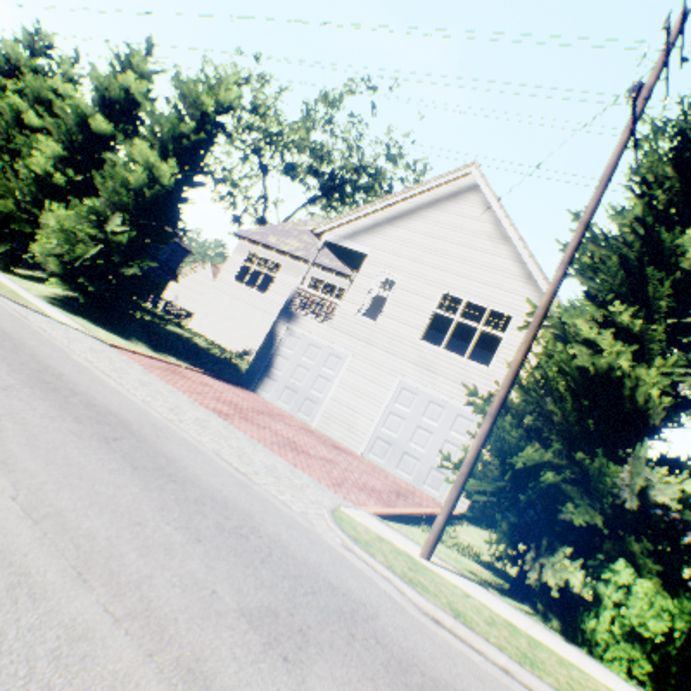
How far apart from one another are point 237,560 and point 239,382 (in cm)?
1677

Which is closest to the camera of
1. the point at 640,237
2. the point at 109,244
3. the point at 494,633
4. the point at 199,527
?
the point at 199,527

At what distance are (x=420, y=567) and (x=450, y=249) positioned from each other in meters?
13.3

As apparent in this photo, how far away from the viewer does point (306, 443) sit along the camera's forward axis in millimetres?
16270

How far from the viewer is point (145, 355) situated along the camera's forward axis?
1820 centimetres

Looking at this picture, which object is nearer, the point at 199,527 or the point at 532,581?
the point at 199,527

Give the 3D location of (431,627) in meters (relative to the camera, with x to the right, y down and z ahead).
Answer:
(1.00, 3.20, 6.42)

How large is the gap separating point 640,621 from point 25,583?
842cm

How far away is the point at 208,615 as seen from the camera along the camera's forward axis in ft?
13.4

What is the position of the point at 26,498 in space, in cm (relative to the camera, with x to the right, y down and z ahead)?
(-238, 113, 444)

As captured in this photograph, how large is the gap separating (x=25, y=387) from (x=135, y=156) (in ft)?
48.6

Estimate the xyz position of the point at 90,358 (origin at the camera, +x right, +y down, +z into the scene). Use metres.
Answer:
(-5.48, 0.24, 12.53)

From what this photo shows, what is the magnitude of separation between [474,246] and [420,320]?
328cm

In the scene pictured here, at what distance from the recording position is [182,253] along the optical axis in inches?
2390

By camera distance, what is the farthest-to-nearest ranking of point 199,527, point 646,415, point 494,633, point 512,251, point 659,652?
point 512,251
point 646,415
point 659,652
point 494,633
point 199,527

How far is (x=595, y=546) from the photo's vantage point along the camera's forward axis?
9.80m

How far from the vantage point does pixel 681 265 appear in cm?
1012

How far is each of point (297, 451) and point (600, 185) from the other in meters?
9.46

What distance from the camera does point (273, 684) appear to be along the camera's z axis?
3636mm

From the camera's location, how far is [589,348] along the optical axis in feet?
34.0

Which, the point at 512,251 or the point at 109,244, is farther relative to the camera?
the point at 109,244

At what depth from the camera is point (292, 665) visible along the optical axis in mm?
3984

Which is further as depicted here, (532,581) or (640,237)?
(640,237)
